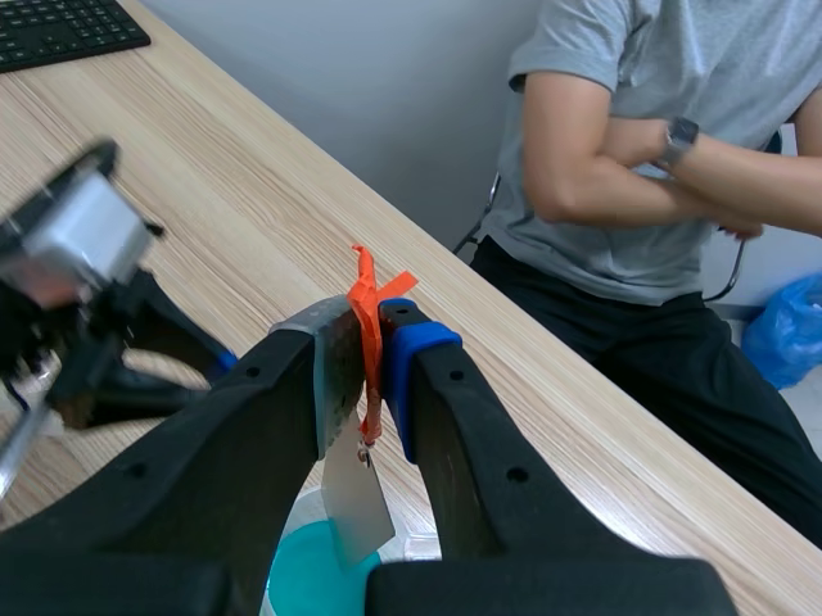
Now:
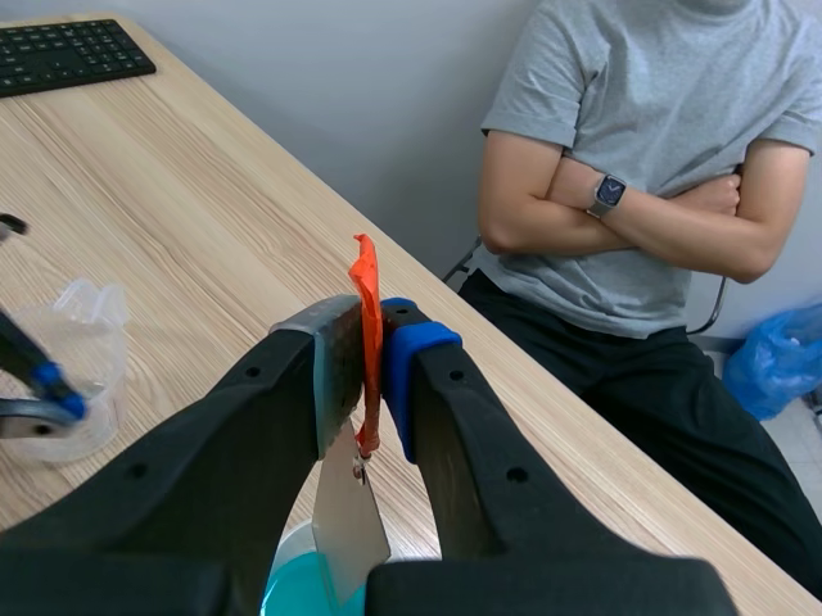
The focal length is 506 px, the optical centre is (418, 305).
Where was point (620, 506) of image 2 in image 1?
[634, 473]
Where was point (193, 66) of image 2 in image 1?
[190, 37]
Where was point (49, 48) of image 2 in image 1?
[41, 22]
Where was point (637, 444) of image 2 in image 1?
[653, 413]
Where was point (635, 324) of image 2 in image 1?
[649, 291]
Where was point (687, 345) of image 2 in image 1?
[704, 311]
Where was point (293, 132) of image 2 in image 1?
[295, 104]
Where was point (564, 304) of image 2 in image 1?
[576, 272]
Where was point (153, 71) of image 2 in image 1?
[148, 43]
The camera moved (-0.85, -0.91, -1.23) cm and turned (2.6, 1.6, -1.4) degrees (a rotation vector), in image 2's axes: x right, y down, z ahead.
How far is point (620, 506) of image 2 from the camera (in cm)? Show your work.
In image 1: (634, 473)
Lens distortion: small
Corrected for the turn = (634, 473) rotated by (-2.6, -1.6, 1.4) degrees = (616, 502)
Parallax in x = 616 - 620 = -4 px, too small to triangulate
Depth ≈ 48.4 cm
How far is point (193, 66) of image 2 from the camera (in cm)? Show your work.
In image 1: (190, 37)
Lens distortion: small
Corrected for the turn = (190, 37) rotated by (-2.6, -1.6, 1.4) degrees = (185, 57)
Parallax in y = 57 - 66 = -9 px, too small to triangulate
Depth ≈ 81.9 cm
